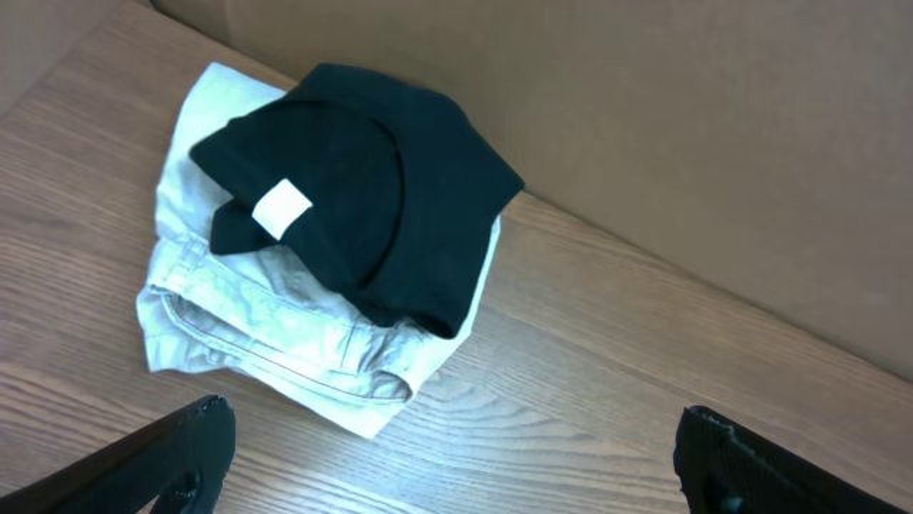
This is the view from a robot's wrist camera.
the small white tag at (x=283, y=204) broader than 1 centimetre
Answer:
yep
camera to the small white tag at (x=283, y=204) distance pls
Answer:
It's roughly 31.4 centimetres from the lens.
